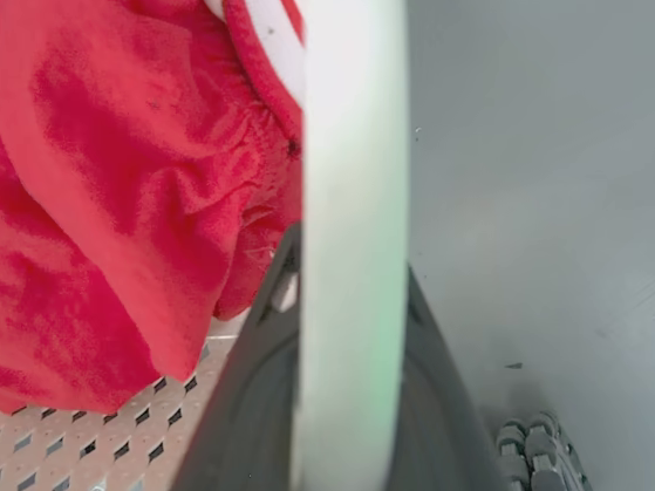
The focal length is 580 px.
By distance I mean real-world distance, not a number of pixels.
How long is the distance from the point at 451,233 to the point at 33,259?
166mm

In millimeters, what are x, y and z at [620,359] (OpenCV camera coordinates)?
(125, 48, 249)

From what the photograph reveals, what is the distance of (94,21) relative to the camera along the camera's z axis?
0.494 ft

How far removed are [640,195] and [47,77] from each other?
0.222 meters

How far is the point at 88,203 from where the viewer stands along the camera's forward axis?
6.27 inches

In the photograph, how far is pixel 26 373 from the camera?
0.214 metres

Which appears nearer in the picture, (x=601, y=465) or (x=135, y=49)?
(x=135, y=49)

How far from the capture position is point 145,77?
6.18 inches

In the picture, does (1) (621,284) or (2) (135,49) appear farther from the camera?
(1) (621,284)

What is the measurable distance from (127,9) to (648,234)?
0.697 ft

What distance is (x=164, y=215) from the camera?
168mm

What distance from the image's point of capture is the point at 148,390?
227 millimetres

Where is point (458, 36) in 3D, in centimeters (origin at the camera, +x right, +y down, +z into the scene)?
(5.4, -8.6, 23.2)

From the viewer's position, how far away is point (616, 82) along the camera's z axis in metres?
0.225

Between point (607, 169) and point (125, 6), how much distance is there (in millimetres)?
195

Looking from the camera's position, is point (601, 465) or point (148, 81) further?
point (601, 465)

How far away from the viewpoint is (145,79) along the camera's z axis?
0.157 meters

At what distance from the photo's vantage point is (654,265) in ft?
0.776

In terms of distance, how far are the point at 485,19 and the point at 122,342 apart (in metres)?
0.189

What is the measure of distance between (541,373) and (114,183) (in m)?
0.200

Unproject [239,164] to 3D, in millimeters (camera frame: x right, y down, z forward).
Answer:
(-27, -25, 174)
